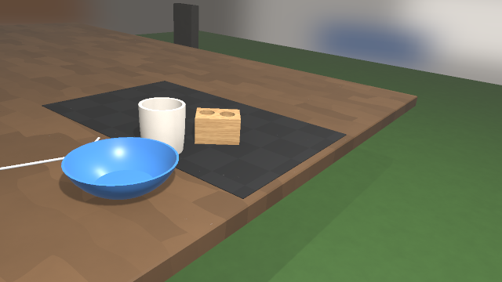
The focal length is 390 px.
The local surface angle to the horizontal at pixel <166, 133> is 88°.
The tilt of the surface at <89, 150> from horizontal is 63°.
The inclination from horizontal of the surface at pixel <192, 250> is 90°.
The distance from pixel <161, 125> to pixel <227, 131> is 115 mm.
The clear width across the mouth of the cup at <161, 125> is 59 mm.
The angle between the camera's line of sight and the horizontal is 23°.
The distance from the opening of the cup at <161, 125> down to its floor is 71 mm.
